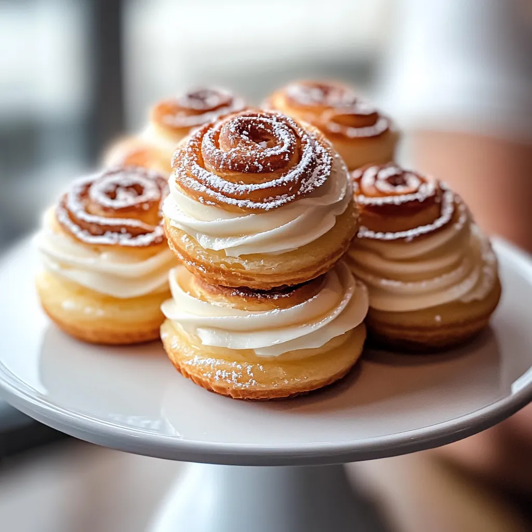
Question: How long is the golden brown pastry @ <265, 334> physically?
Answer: Around 69mm.

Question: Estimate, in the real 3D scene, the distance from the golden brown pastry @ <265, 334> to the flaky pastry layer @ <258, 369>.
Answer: Around 12mm.

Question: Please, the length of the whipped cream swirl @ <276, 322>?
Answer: Around 67mm.

